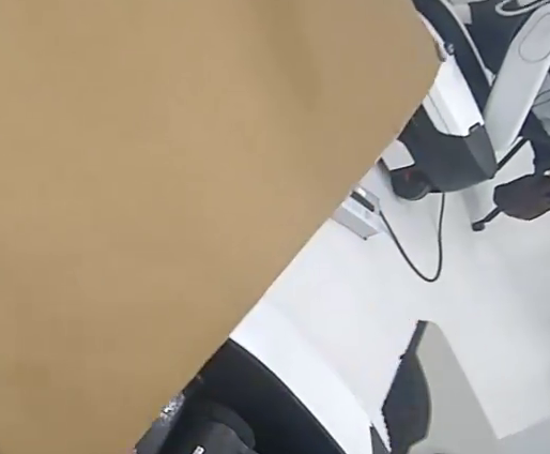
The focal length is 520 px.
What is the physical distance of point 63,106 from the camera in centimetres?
10.8

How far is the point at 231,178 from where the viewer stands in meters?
0.146

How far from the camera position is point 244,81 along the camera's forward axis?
16.6cm

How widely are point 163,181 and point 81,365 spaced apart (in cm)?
5.1

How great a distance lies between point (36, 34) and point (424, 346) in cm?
10.7

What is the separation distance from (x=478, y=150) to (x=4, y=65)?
6.481ft

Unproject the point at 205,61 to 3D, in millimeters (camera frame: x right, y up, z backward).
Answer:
(-20, 48, -155)

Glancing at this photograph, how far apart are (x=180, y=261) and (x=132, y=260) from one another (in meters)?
0.014

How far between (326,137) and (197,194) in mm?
75

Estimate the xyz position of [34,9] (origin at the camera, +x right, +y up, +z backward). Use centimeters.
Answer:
(-5.1, 4.8, -10.9)

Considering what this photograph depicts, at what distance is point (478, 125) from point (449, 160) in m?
0.136

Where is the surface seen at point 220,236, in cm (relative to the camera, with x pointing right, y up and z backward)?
(-1.4, -0.2, -13.5)

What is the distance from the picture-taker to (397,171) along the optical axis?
208.5 centimetres

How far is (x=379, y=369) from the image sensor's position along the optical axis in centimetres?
177.9

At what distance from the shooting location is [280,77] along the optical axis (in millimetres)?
183

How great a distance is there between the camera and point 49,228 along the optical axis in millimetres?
96

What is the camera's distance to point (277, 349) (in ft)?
2.677

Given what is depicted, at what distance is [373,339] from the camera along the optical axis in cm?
180.7
